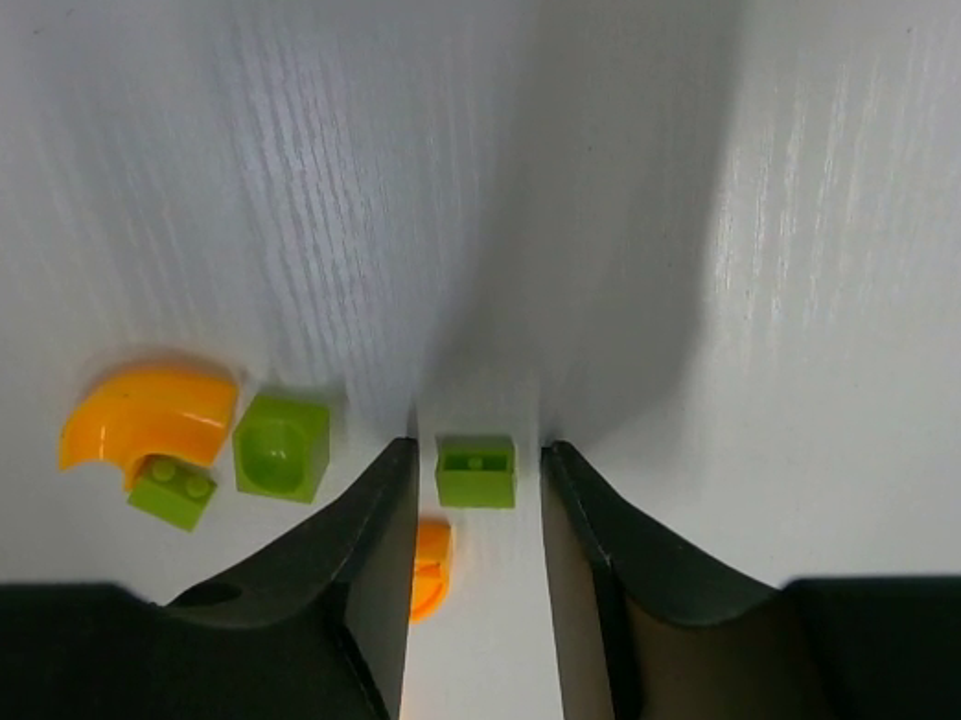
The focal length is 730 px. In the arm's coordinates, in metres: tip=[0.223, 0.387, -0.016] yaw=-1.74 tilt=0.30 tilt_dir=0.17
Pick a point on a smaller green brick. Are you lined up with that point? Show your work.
Smaller green brick: pixel (475, 466)
Where the gripper would land: (478, 451)
Offset right in the picture ≈ 0.000 m
Offset up in the picture ≈ -0.001 m
Picture right, in the arm's axes = (cos(yaw), sin(yaw)) = (cos(-1.74), sin(-1.74)) = (-0.168, -0.986)
Picture up, in the arm's axes = (-sin(yaw), cos(yaw)) = (0.986, -0.168)
Move = offset right × picture right + offset up × picture up = 0.000 × (-0.168, -0.986) + (-0.001) × (0.986, -0.168) = (-0.001, 0.000) m
Target = tip + move = (0.223, 0.387) + (-0.001, 0.000) = (0.222, 0.387) m
Length of the move = √((-0.001)² + 0.000²) = 0.001 m
Lined up (within 0.02 m)? 0.001 < 0.02, so yes
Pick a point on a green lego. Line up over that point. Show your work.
Green lego: pixel (284, 433)
Where the gripper would land: (478, 451)
Offset right in the picture ≈ -0.038 m
Offset up in the picture ≈ 0.006 m
Picture right, in the arm's axes = (cos(yaw), sin(yaw)) = (cos(-1.74), sin(-1.74)) = (-0.168, -0.986)
Picture up, in the arm's axes = (-sin(yaw), cos(yaw)) = (0.986, -0.168)
Move = offset right × picture right + offset up × picture up = -0.038 × (-0.168, -0.986) + 0.006 × (0.986, -0.168) = (0.012, 0.036) m
Target = tip + move = (0.223, 0.387) + (0.012, 0.036) = (0.235, 0.423) m
Length of the move = √(0.012² + 0.036²) = 0.038 m
Lined up before moving (within 0.02 m)? 0.038 ≥ 0.02, so no
